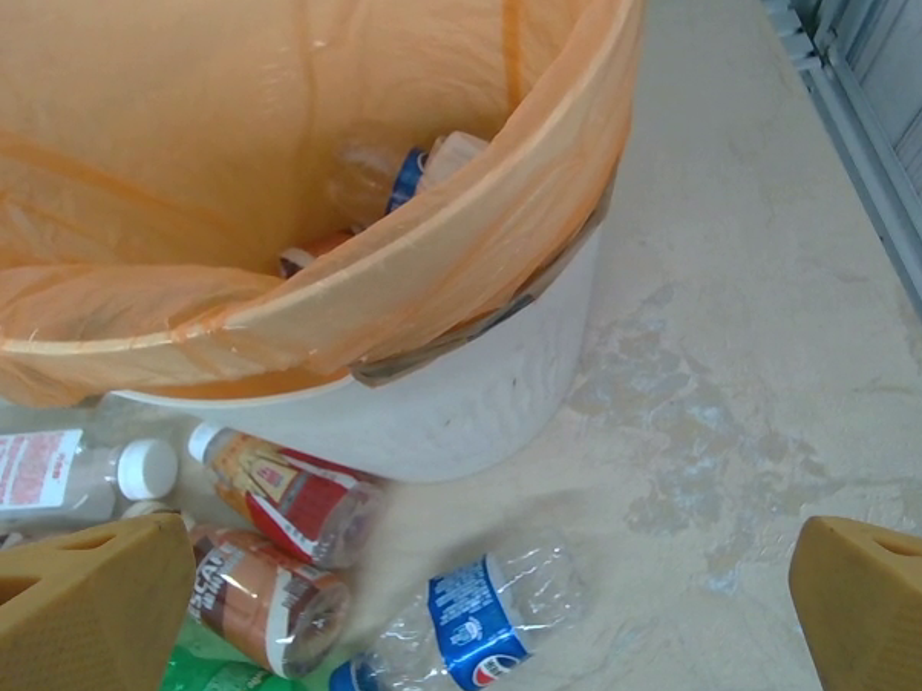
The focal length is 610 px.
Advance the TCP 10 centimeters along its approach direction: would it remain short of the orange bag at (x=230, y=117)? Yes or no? Yes.
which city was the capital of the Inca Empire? Cusco was the capital of the Inca Empire.
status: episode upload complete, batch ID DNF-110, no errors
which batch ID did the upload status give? DNF-110
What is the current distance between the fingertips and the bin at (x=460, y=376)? 12.3 centimeters.
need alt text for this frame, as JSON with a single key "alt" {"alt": "Empty plastic bottles on the floor beside a lined bin, seen between two gripper fingers"}
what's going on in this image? A gripper is near a lined bin with some bottles inside, and several more plastic bottles are lying on the floor in front of it.
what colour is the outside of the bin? White
